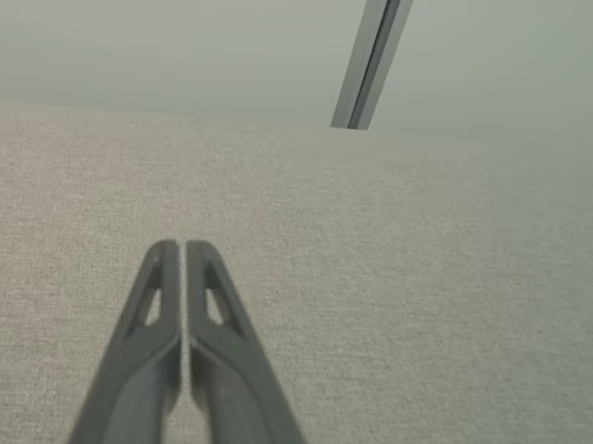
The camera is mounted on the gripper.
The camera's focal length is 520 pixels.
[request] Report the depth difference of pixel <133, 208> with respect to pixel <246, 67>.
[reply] -0.440 m
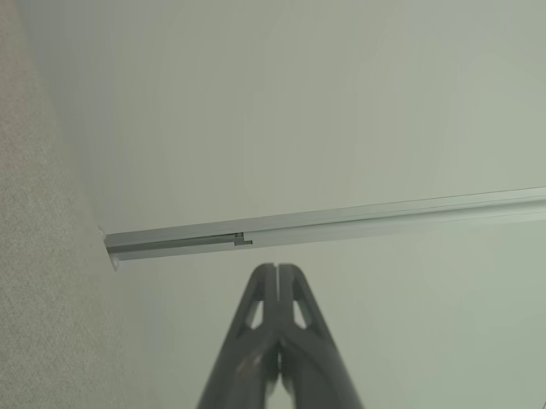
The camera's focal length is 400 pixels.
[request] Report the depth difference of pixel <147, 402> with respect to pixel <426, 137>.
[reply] -0.258 m
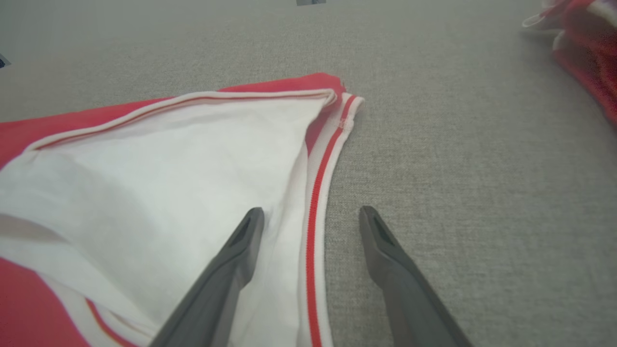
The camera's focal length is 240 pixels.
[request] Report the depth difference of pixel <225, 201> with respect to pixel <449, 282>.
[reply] 0.024 m
